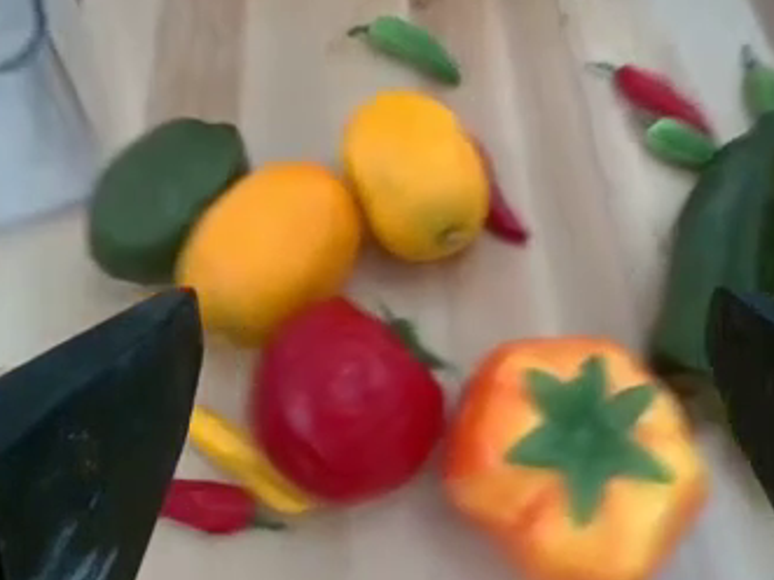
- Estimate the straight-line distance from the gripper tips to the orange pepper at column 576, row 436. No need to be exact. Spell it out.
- thirteen centimetres
